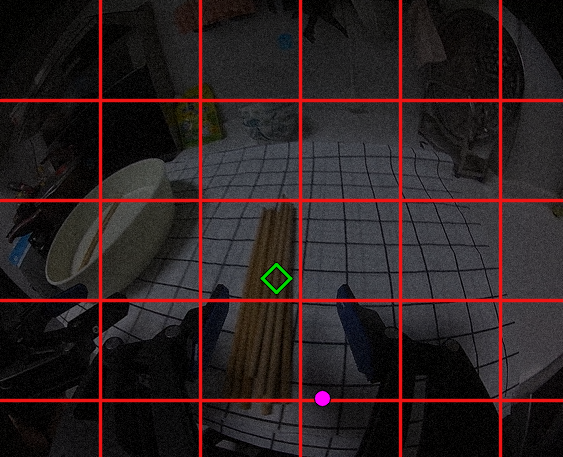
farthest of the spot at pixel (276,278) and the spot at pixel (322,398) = the spot at pixel (276,278)
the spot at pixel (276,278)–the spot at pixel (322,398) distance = 5.0 inches
